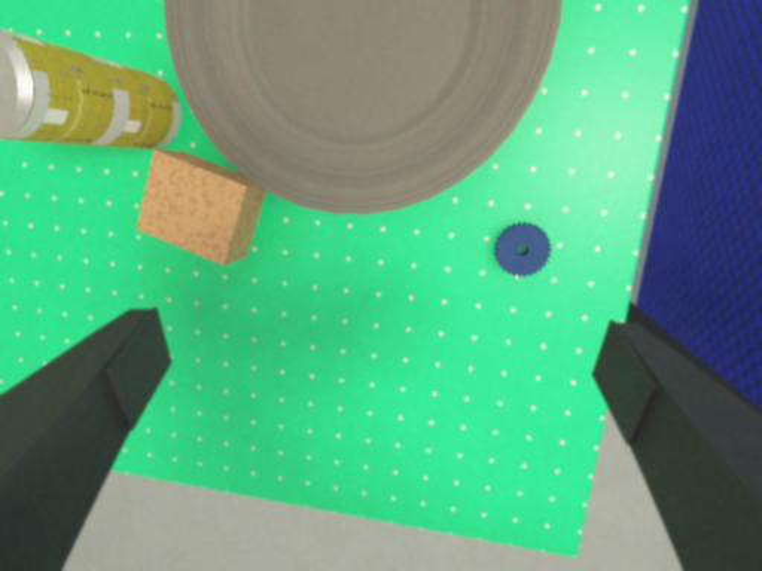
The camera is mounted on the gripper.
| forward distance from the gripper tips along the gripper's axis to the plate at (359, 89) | 25.7 centimeters |
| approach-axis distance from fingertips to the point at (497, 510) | 14.3 centimeters |
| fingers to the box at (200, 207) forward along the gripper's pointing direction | 21.6 centimeters |
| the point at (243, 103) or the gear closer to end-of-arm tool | the gear |
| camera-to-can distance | 26.3 centimeters |
